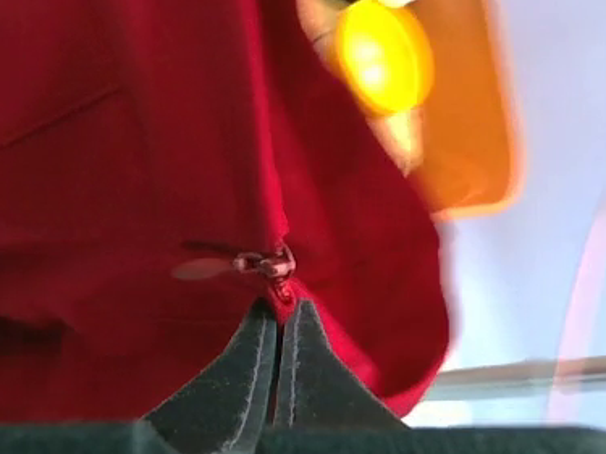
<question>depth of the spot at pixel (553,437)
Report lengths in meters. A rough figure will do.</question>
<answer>About 0.03 m</answer>
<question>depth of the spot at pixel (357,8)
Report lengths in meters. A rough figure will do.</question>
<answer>About 0.57 m</answer>
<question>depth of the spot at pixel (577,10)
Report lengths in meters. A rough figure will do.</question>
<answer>About 0.63 m</answer>
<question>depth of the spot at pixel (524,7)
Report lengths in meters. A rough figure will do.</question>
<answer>About 0.67 m</answer>
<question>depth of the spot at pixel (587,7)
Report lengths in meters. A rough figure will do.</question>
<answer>About 0.62 m</answer>
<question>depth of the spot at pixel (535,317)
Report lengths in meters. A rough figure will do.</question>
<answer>About 0.71 m</answer>
